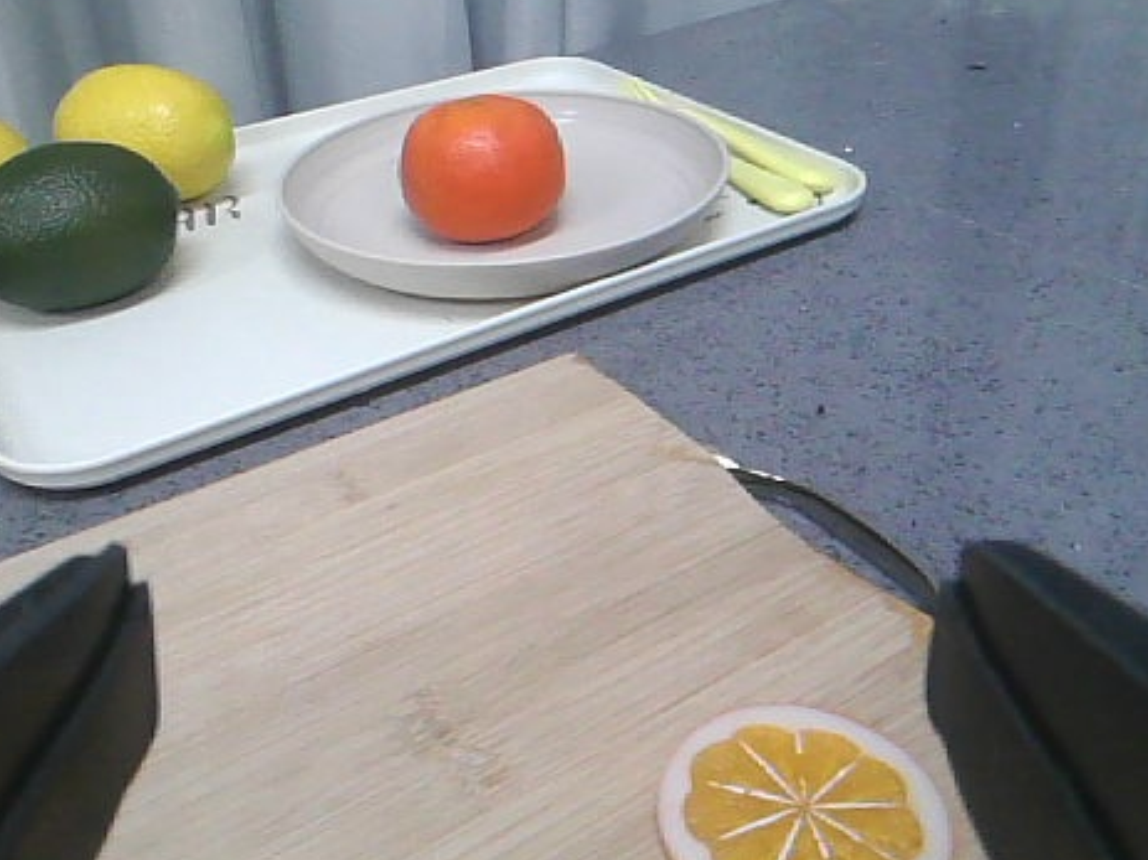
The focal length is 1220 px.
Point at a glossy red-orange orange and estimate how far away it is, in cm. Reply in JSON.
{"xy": [479, 154], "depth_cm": 48.3}
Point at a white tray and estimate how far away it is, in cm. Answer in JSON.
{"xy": [254, 335], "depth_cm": 46.7}
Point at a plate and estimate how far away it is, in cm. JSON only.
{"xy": [645, 172], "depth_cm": 59.3}
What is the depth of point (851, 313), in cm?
46.6
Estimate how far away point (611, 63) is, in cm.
75.0
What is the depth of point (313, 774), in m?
0.27
